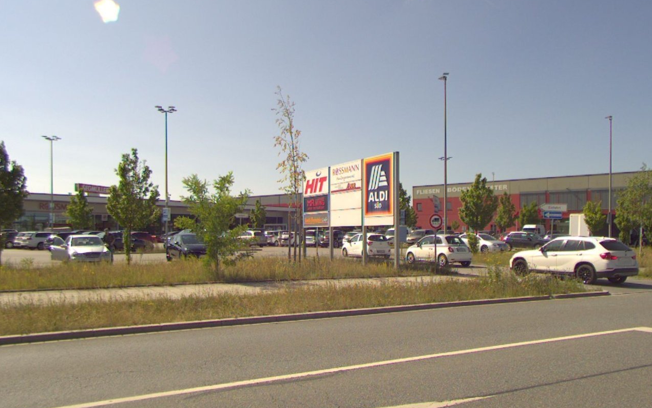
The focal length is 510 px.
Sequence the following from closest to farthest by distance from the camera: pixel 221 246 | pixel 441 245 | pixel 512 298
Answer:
pixel 512 298 < pixel 221 246 < pixel 441 245

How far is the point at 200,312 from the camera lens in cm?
909

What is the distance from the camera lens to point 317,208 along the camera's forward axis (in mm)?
25197

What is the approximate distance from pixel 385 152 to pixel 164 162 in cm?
2253

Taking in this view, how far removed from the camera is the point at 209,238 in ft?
50.7

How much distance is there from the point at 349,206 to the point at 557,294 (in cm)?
1074

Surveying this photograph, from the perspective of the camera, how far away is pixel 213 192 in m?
16.3

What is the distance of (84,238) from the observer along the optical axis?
24656mm

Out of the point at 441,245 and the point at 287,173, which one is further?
the point at 441,245

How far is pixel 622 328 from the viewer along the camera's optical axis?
8.15 meters

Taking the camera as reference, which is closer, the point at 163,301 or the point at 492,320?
the point at 492,320

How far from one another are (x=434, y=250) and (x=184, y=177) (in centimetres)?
1346

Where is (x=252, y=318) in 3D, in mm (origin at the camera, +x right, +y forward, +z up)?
(-1354, 9164, -2030)

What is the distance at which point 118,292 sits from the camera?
11.7 metres

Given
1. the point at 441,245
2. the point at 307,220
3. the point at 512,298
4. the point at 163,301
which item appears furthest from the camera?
the point at 307,220

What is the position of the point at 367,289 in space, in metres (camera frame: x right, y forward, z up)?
(0.93, 11.49, -1.87)

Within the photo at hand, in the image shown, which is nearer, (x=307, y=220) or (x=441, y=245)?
(x=441, y=245)

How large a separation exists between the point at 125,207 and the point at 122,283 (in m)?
8.54

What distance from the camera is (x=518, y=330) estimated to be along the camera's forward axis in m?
7.96

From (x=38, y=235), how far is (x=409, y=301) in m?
38.9

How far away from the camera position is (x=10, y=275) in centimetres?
1293

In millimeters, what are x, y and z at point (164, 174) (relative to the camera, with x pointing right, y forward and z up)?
(-12108, 37547, 2114)

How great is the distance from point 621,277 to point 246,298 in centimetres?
1372
